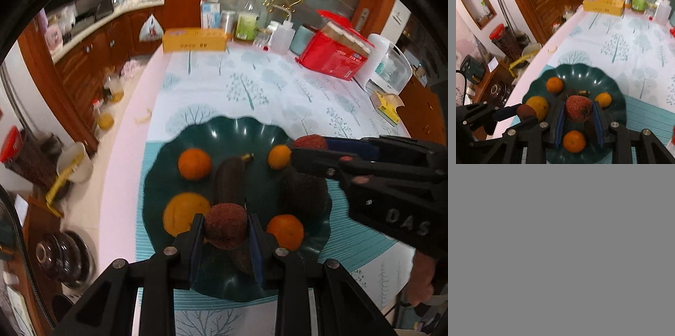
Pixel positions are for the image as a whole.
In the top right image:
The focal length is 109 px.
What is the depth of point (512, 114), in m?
0.144
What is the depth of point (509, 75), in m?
1.085
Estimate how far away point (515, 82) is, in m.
1.201
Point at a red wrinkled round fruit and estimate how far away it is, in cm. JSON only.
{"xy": [579, 110], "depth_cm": 10.6}
